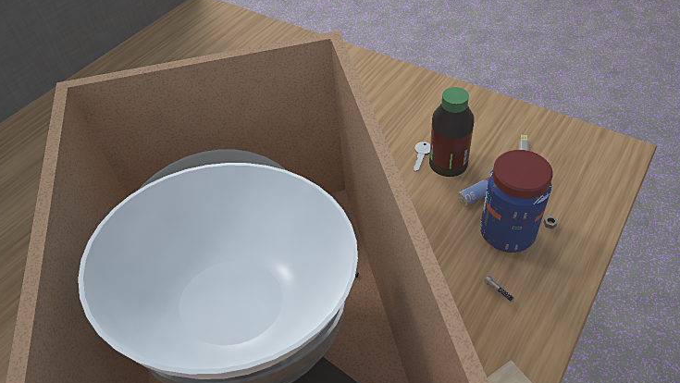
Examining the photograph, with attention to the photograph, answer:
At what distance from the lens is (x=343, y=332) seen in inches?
22.28

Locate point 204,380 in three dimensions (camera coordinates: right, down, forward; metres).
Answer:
(-0.110, 0.153, 0.460)

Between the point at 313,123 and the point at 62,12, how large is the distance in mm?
488

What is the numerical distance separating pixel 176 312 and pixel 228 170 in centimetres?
11.6

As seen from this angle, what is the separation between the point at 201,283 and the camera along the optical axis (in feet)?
1.441

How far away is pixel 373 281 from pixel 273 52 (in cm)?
25.9

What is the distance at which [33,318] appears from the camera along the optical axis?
0.351 meters

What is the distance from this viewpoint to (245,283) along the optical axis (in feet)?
1.446

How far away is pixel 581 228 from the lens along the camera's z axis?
631 mm

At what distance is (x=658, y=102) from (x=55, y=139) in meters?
1.752

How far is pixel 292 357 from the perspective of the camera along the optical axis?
1.553 feet

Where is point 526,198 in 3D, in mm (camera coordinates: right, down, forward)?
(184, 7, 545)

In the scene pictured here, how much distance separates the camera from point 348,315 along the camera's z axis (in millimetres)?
578

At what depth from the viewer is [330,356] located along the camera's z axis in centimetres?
55.0

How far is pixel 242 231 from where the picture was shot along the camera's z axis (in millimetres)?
465

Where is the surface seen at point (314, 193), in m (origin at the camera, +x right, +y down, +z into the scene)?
(-0.020, 0.002, 0.440)

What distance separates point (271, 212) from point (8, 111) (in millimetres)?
579
